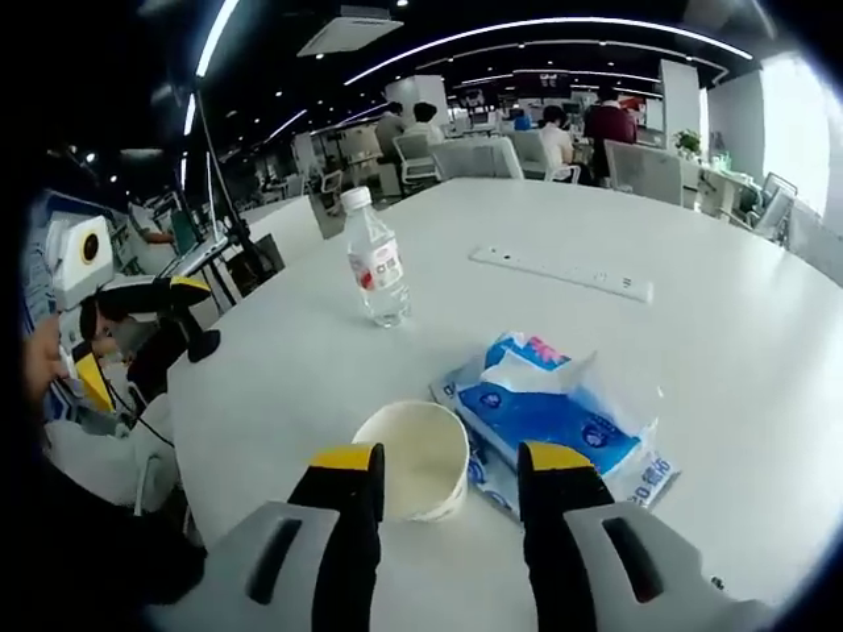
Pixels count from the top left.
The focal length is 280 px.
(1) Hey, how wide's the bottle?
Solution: 57 millimeters
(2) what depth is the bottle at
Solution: 301 millimeters
